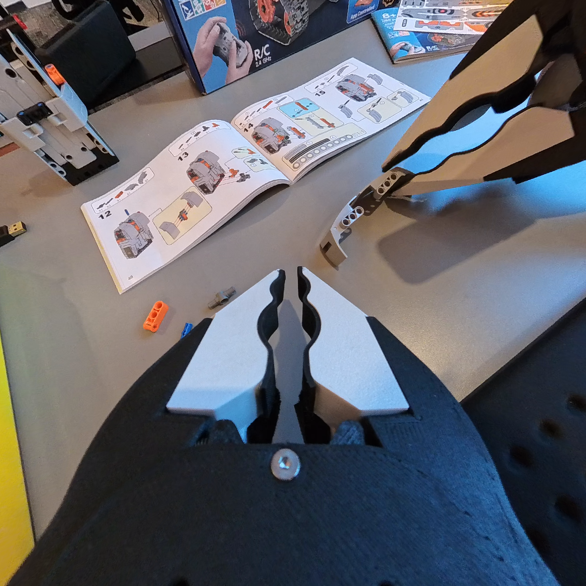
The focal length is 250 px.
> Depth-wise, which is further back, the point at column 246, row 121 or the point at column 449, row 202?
the point at column 246, row 121
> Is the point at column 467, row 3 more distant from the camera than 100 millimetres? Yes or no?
yes
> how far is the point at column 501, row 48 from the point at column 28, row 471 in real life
389 millimetres
